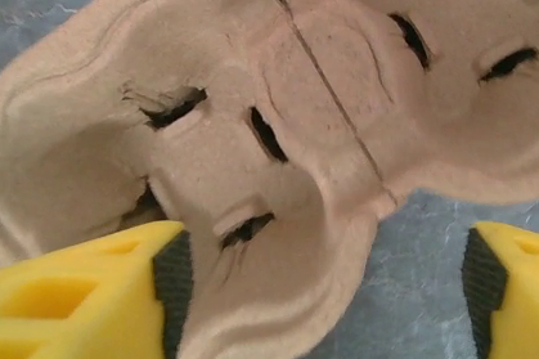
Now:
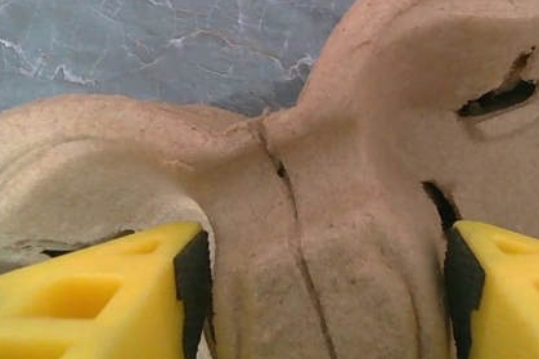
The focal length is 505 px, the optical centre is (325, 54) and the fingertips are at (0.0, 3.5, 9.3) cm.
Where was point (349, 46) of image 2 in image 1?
out of view
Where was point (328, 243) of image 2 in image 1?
[310, 17]
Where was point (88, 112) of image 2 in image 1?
out of view
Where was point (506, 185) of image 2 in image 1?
[448, 5]
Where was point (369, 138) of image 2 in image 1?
out of view
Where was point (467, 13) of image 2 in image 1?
out of view
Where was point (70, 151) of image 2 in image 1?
[146, 7]
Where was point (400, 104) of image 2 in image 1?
out of view
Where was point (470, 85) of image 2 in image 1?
out of view
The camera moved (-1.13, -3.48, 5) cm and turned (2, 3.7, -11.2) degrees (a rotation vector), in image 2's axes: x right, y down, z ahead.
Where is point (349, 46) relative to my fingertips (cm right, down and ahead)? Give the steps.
Same point in image 1: out of view, so can't triangulate
Depth by eye ≈ 8.3 cm
Right of the camera = (x - centre x) * depth / focal length = (349 - 325) * 8.3 / 505 = 0.4 cm
Down from the camera = (y - centre y) * depth / focal length = (46 - 54) * 8.3 / 505 = -0.1 cm
From the fingertips = (right, down, depth) - fingertips = (0.4, -0.1, 8.3) - (0.0, 3.5, 9.3) = (0.4, -3.6, -1.0) cm
Is that point where the fingertips would close? no
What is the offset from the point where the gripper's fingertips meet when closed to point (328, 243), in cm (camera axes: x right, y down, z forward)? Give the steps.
Same point in image 1: (310, 17)
Lens distortion: small
Corrected for the turn = (310, 17) rotated by (-2, -3.7, 11.2) degrees = (283, 29)
Shift in y = 29 - 243 = -214 px
Pixels from centre = 29 - 54 = -25 px
Depth = (focal length * move down - pixels from centre * move ahead) / shift = (505 * (-3.48) - (-25) * 5) / (-214) = (-1757.4 - (-125)) / (-214) = -1632.4 / (-214) = 7.6 cm
Right of the camera = (x - centre x) * depth / focal length = (328 - 325) * 7.6 / 505 = 0.0 cm
Down from the camera = (y - centre y) * depth / focal length = (243 - 54) * 7.6 / 505 = 2.8 cm
From the fingertips = (right, down, depth) - fingertips = (0.0, 2.8, 7.6) - (0.0, 3.5, 9.3) = (0.0, -0.7, -1.7) cm
Is that point where the fingertips would close? maybe
